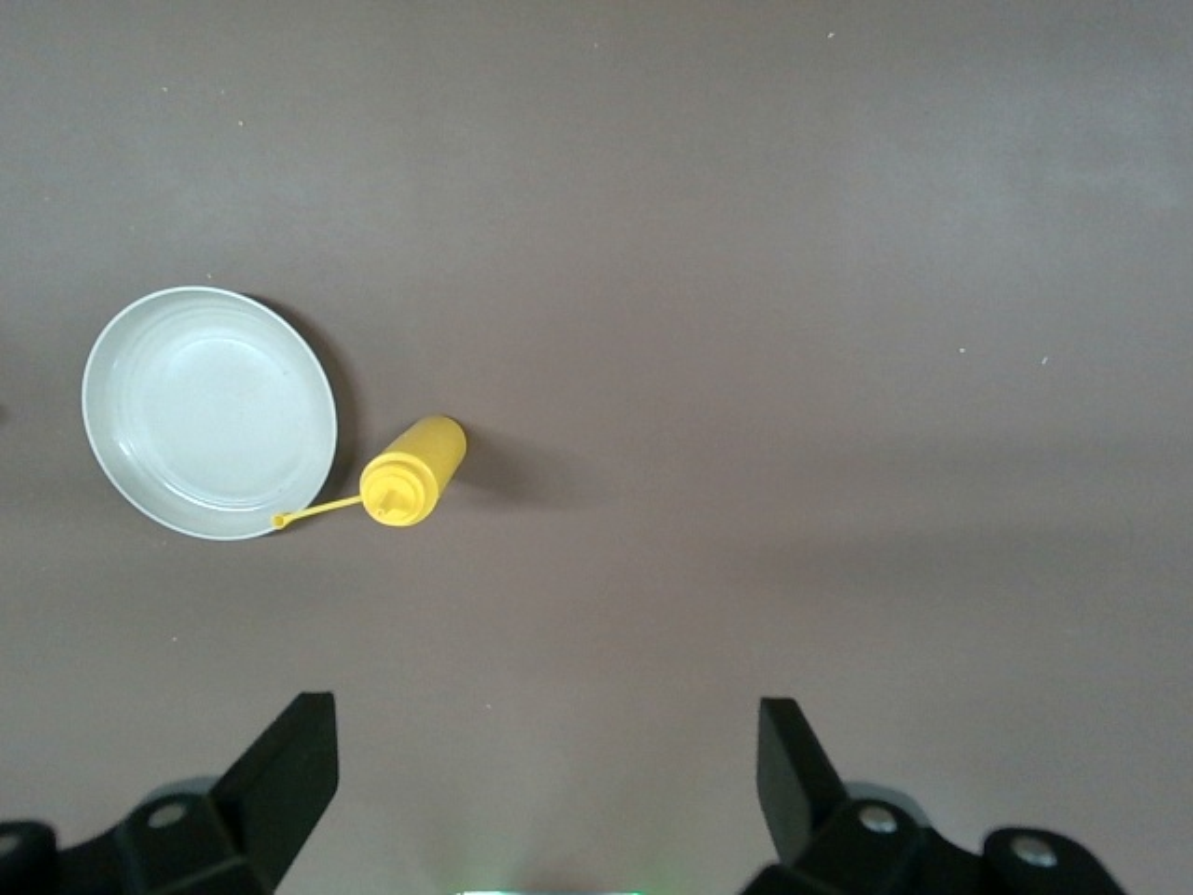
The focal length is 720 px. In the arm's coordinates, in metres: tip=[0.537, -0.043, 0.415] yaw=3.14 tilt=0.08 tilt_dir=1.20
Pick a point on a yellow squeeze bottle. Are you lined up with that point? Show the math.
Yellow squeeze bottle: at (403, 480)
Where the gripper would land: (597, 427)
Error right in the image ≈ -0.112 m
Error up in the image ≈ -0.007 m
Image right, in the arm's axes = (cos(yaw), sin(yaw)) = (cos(3.14), sin(3.14)) = (-1.000, 0.002)
Image up, in the arm's axes = (-sin(yaw), cos(yaw)) = (-0.002, -1.000)
Move = error right × image right + error up × image up = -0.112 × (-1.000, 0.002) + (-0.007) × (-0.002, -1.000) = (0.112, 0.007) m
Goal = tip + move = (0.537, -0.043) + (0.112, 0.007) = (0.649, -0.036) m
Distance to move = √(0.112² + 0.007²) = 0.112 m
Lined up (within 0.02 m)? 0.112 ≥ 0.02, so no
